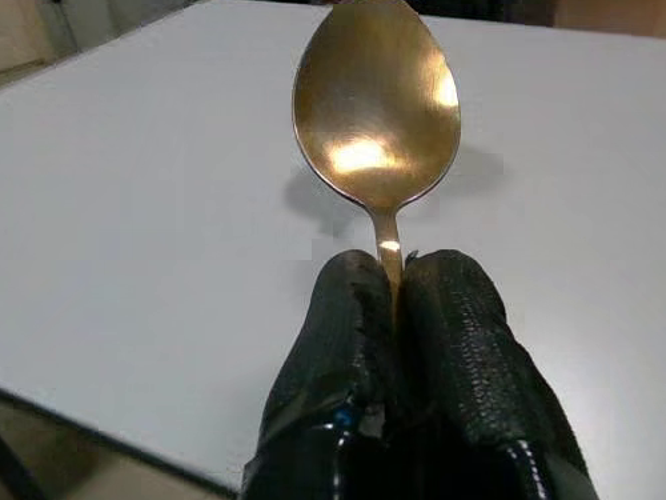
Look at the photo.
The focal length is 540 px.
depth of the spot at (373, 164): 13 cm
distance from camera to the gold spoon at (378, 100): 13 cm
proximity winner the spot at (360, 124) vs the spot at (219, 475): The spot at (360, 124)
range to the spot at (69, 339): 29 cm
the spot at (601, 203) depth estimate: 35 cm
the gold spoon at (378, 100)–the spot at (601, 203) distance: 27 cm
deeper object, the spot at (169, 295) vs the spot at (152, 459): The spot at (169, 295)
